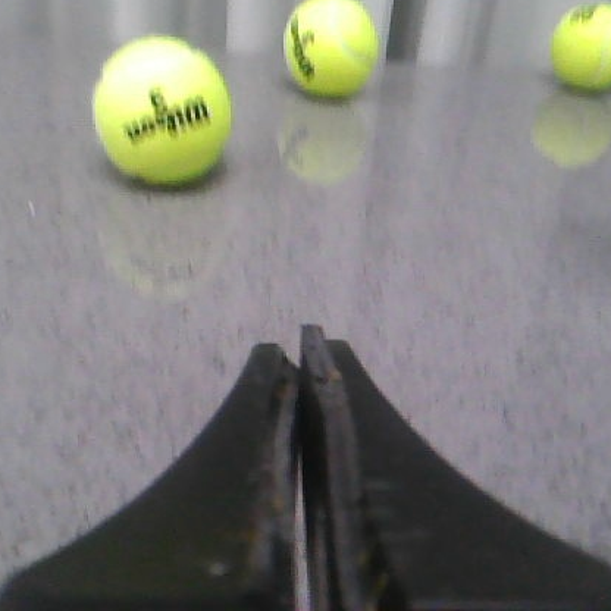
<question>Should the camera pan left to bring the Wilson-marked ball at (x=163, y=115) to the centre of the shot?
A: no
B: yes</question>
<answer>B: yes</answer>
<question>For a person standing opposite the camera and facing it, which side of the Wilson-marked ball at (x=163, y=115) is the plain yellow-green ball at (x=594, y=49) on from their point of view, left or right?
A: right
B: left</question>
<answer>B: left</answer>
<question>If someone wrongly assumed the plain yellow-green ball at (x=594, y=49) and the Wilson-marked ball at (x=163, y=115) were equally far from the camera, would they underestimate or overestimate how big the Wilson-marked ball at (x=163, y=115) is compared with the plain yellow-green ball at (x=594, y=49)?
A: overestimate
B: underestimate</question>
<answer>A: overestimate</answer>
